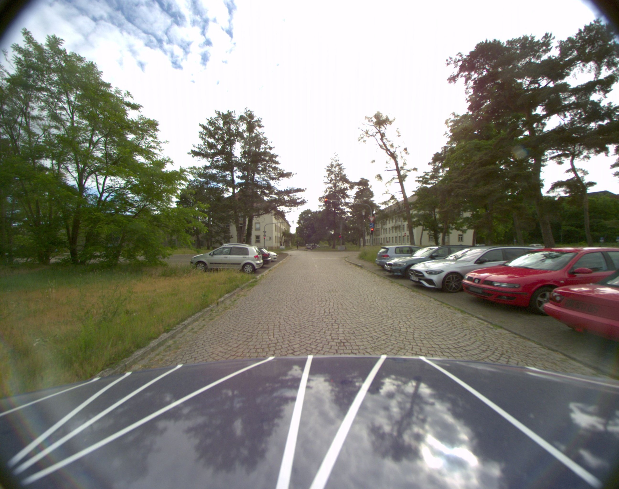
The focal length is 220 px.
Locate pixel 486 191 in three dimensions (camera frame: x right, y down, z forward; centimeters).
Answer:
(928, -290, 1146)

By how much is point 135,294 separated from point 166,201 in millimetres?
5112

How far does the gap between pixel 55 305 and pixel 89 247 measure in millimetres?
5380

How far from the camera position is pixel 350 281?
960 cm

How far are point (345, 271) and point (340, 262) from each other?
273 inches

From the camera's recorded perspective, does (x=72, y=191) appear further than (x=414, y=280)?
Yes

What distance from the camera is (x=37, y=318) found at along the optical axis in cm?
472

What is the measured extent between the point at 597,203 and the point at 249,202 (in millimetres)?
104178

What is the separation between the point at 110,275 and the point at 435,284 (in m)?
12.4

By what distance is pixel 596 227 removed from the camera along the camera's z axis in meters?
67.8

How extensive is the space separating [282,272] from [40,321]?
9.46m

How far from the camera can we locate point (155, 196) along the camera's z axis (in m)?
9.55

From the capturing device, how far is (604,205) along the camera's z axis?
6617 cm

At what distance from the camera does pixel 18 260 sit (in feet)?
29.4

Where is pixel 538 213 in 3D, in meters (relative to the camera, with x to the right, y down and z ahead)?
(14.51, -2.13, 13.86)

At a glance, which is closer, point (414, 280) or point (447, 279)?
point (447, 279)

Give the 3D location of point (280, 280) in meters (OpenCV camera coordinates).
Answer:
(-1.42, 1.57, 10.04)

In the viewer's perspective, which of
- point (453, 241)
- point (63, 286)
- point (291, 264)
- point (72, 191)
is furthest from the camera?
point (453, 241)

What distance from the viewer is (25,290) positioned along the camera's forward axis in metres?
6.66

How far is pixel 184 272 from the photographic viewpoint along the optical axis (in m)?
9.98

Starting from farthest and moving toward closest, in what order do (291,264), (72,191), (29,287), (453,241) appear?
(453,241) > (291,264) > (72,191) > (29,287)

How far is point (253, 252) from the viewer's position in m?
11.6

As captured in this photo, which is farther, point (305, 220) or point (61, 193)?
point (305, 220)
